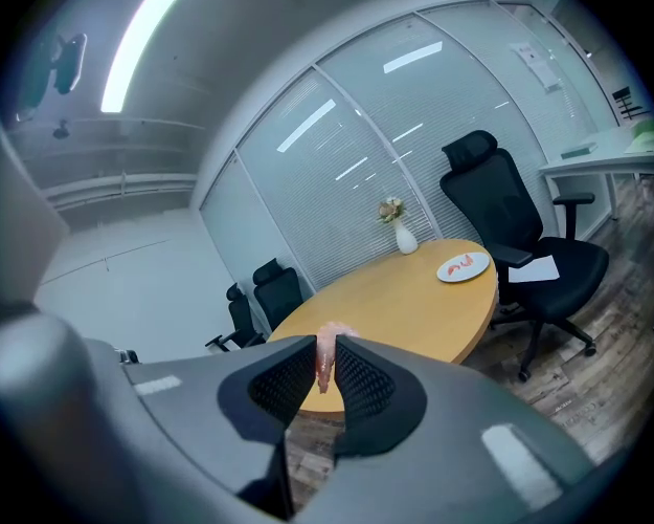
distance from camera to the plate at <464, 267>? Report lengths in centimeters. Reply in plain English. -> From the viewpoint of this photo, the plate at <464, 267> is 36.4 centimeters away.
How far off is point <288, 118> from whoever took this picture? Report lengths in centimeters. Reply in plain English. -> Seen from the camera, point <288, 118> lies at a depth of 100.6 centimeters.
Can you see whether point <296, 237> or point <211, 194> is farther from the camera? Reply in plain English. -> Depth comparison of point <296, 237> and point <211, 194>: the farther is point <211, 194>.
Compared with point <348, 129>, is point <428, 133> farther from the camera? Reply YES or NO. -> NO
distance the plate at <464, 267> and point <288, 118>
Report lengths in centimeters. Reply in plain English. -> The direct distance between the plate at <464, 267> and point <288, 118> works out to 152.6 centimeters.
